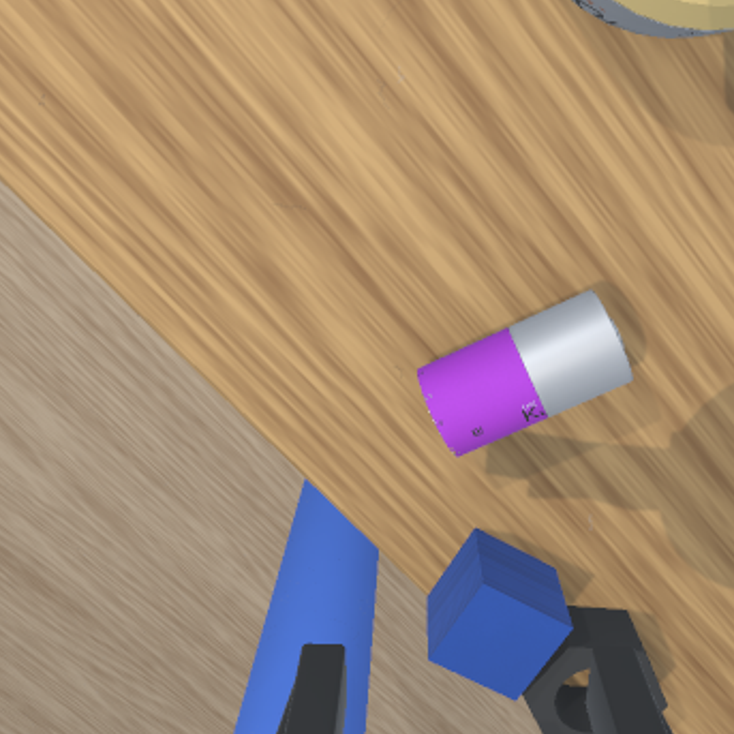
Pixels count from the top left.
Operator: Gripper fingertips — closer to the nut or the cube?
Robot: the cube
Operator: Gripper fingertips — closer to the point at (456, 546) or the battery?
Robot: the battery
